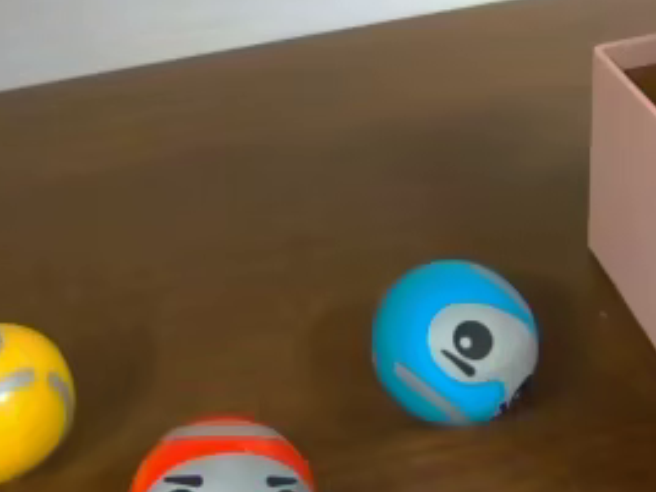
From the image, the width of the blue ball is estimated at 5.6 centimeters.
The distance between the lens and the blue ball is 26.3 centimeters.
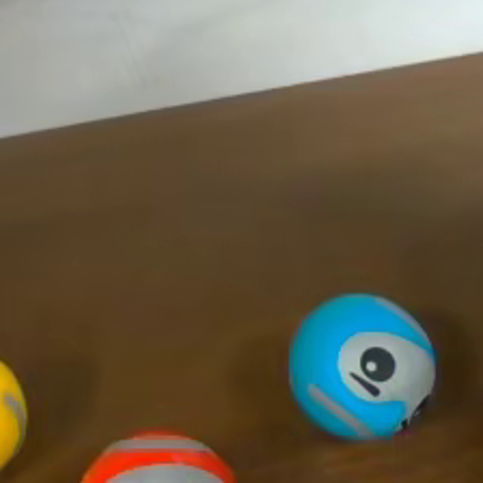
The distance between the lens and the blue ball is 26.3 centimeters.
